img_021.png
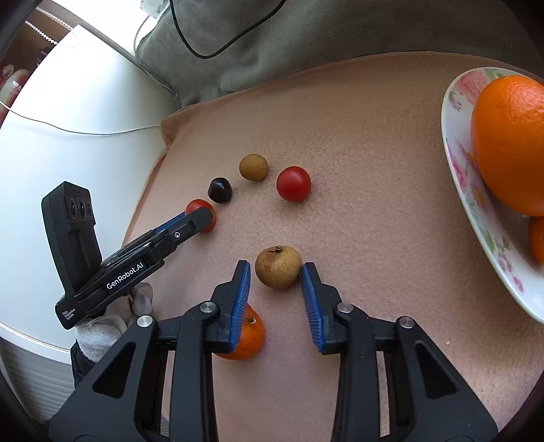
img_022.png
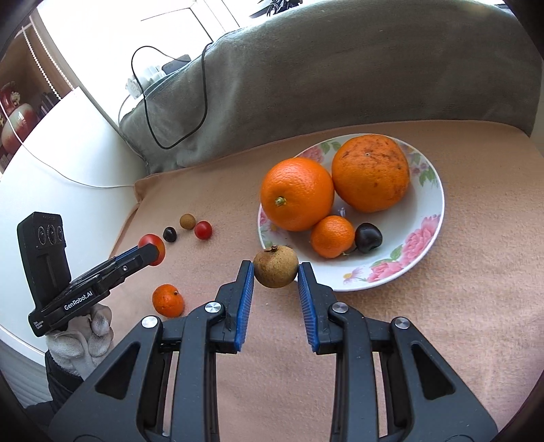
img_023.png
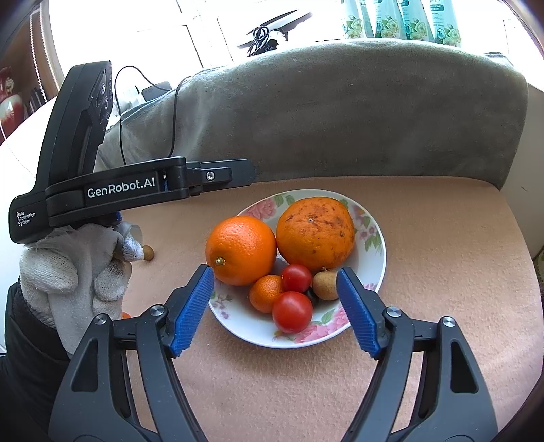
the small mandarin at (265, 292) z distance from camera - 16.7 centimetres
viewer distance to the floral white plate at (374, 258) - 16.8 centimetres
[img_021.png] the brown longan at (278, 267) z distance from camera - 11.8 centimetres
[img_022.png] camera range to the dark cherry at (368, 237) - 15.7 centimetres
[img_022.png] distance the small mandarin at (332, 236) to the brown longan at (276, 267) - 5.9 centimetres
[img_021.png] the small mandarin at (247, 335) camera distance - 10.3 centimetres
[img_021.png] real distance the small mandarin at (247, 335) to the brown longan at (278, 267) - 4.4 centimetres
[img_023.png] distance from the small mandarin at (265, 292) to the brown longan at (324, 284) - 4.9 centimetres
